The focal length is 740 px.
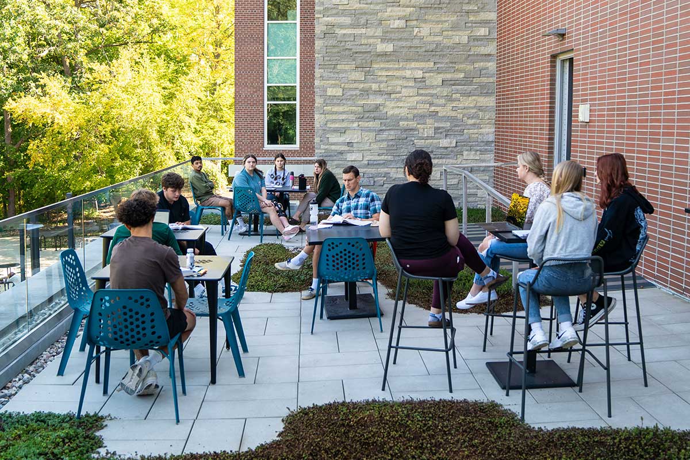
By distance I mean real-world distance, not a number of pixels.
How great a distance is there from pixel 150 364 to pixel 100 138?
21760 millimetres

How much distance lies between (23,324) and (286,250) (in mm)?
4652

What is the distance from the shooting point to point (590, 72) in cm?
968

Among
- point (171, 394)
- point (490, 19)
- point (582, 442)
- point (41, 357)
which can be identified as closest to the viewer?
point (582, 442)

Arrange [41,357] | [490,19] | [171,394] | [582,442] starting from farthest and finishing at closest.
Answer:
1. [490,19]
2. [41,357]
3. [171,394]
4. [582,442]

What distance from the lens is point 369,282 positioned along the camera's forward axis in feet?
27.1

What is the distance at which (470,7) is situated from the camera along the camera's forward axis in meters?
14.4

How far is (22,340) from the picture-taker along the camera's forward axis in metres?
5.94

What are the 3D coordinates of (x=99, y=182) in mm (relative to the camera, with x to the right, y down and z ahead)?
(-8434, -1628, 25281)

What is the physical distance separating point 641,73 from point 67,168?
860 inches

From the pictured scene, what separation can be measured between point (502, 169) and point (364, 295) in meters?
7.12

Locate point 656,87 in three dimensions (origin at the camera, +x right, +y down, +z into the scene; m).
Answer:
(3.34, -1.53, 7.89)

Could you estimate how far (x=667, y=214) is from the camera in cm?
770

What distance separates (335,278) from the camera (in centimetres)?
659

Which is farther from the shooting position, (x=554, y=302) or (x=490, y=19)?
(x=490, y=19)

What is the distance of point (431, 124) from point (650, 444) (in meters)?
11.2

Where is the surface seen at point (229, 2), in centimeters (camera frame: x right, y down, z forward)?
(-489, -963, 3112)

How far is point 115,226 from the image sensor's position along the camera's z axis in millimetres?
8414

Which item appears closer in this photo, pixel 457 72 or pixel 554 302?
pixel 554 302

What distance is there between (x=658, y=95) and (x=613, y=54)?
131cm

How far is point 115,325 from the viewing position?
4.63 metres

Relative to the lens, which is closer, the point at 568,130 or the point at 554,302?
the point at 554,302

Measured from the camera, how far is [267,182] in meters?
12.9
